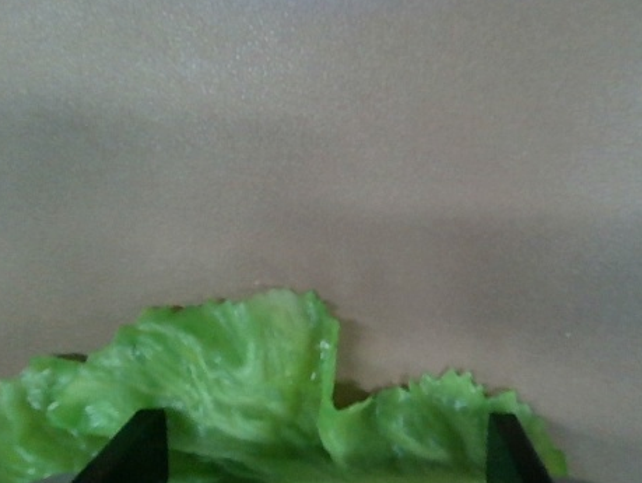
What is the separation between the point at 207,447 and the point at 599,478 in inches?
4.10

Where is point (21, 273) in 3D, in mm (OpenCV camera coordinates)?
(-82, 9, 156)

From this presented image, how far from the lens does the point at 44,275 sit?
155 millimetres

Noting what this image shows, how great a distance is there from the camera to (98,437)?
5.66 inches

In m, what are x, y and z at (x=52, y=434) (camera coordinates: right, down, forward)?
(-0.069, 0.050, 0.146)

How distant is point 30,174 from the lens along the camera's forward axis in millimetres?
151

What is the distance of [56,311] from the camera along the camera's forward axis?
0.512ft

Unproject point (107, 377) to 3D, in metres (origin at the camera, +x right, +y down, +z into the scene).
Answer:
(-0.053, 0.034, 0.140)

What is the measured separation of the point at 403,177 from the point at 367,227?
16 millimetres

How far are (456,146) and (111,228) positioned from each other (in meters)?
0.094

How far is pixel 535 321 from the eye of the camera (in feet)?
0.449

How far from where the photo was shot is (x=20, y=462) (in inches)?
5.74

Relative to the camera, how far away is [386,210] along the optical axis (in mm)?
138

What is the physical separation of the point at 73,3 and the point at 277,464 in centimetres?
13.0

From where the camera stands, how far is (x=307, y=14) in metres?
0.134

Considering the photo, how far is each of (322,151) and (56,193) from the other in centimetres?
7.3

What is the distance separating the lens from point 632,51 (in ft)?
0.405

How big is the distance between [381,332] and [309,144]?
5.2 cm
